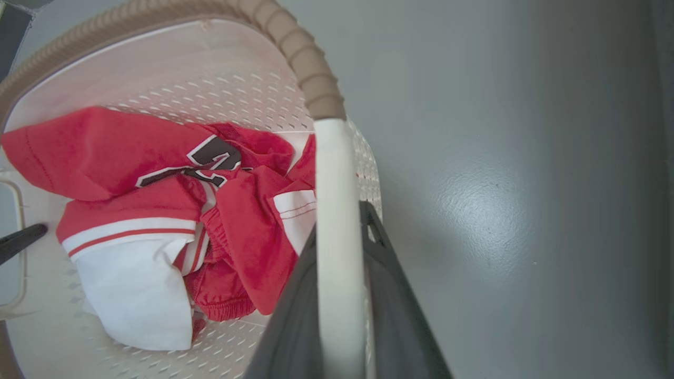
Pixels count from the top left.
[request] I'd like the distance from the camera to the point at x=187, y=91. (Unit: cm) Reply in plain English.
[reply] From the viewpoint of this photo, the point at x=187, y=91 is 16 cm away.
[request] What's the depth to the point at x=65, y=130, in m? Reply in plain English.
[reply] The camera is separated from the point at x=65, y=130 by 0.16 m.
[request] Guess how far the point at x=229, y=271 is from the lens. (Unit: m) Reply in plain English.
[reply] The z-distance from the camera to the point at x=229, y=271 is 0.20 m.
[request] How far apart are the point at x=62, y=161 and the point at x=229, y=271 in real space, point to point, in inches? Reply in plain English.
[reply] A straight line from the point at x=62, y=161 to the point at x=229, y=271 would be 5 in long.
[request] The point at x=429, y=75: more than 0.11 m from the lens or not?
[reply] Yes.
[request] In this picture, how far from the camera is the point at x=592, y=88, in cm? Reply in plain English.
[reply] The camera is separated from the point at x=592, y=88 by 16 cm.
